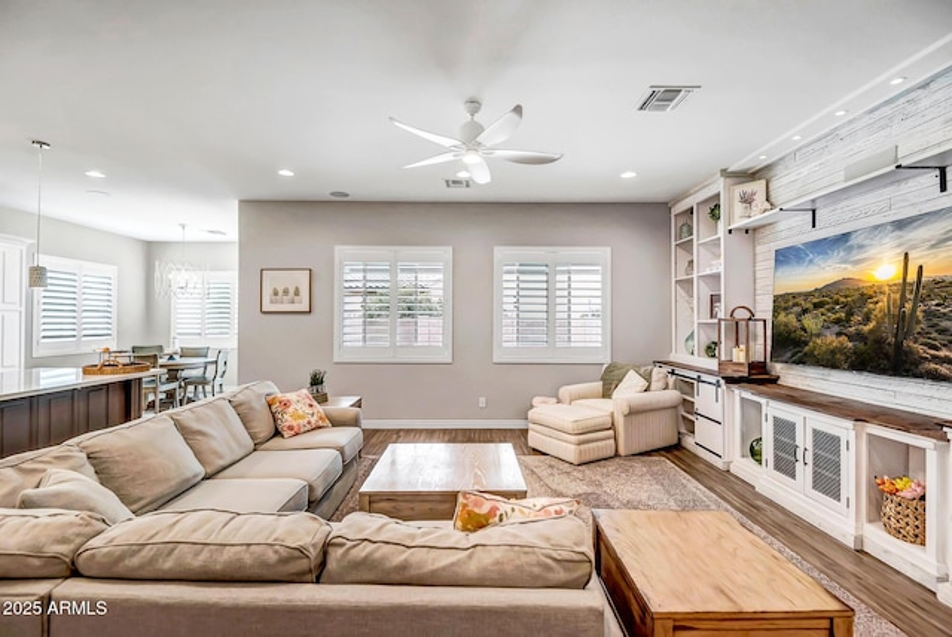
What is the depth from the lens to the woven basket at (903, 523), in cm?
248.6
